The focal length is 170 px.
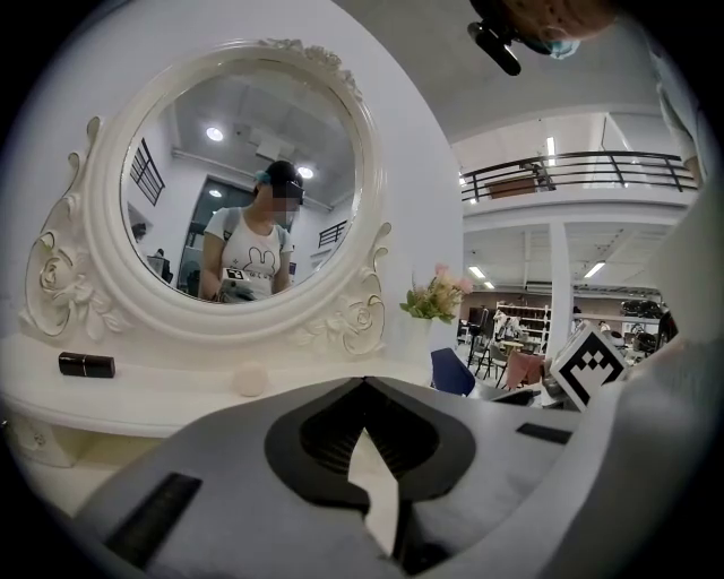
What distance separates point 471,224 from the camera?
105.30 inches

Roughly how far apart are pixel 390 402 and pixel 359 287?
0.28 m

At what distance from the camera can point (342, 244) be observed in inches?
12.95

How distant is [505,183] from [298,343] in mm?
3959

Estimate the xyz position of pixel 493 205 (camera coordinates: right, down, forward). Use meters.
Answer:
(2.189, -1.405, 2.283)

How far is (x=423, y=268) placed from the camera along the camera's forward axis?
55.0cm

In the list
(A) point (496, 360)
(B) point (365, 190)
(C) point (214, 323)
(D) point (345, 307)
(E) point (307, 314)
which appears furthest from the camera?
(A) point (496, 360)

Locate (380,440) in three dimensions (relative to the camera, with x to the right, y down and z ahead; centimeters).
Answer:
(1.0, 9.0, 8.1)

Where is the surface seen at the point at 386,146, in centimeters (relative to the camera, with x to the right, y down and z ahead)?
(6.8, -41.8, 41.2)

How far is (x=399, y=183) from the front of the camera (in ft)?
1.50

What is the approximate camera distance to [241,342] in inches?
8.00

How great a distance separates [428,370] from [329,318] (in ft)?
0.92

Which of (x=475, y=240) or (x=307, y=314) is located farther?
(x=475, y=240)

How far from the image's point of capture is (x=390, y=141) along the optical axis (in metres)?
0.43

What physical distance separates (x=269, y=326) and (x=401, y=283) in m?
0.34

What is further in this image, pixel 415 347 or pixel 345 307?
pixel 415 347

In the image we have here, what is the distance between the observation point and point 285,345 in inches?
10.05

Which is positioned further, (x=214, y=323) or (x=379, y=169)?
(x=379, y=169)

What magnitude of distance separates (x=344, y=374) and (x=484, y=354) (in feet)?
12.69

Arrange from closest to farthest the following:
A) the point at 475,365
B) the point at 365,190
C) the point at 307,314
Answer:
the point at 307,314, the point at 365,190, the point at 475,365

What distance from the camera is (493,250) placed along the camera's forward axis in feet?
10.49

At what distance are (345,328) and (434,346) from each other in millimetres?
523

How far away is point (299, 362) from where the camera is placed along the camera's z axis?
269mm
